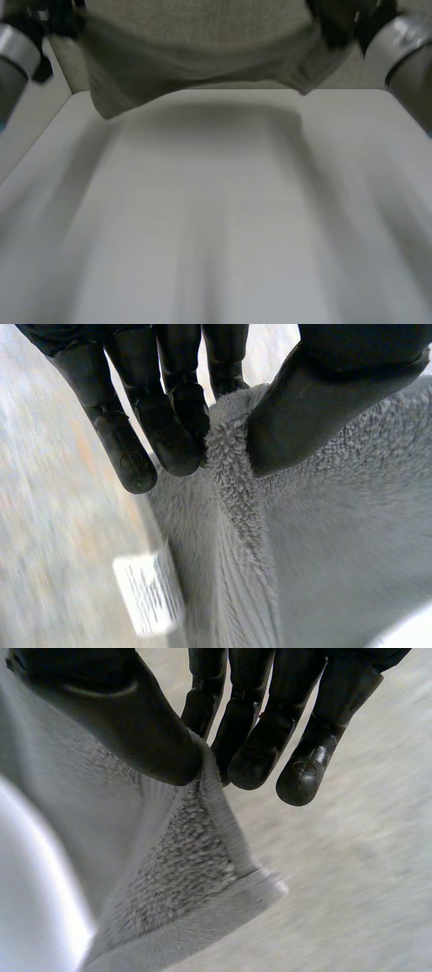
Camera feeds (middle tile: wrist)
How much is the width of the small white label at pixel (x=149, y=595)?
0.102 m
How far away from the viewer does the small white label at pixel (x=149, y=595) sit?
0.485 m
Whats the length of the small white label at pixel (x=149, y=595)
0.147 m
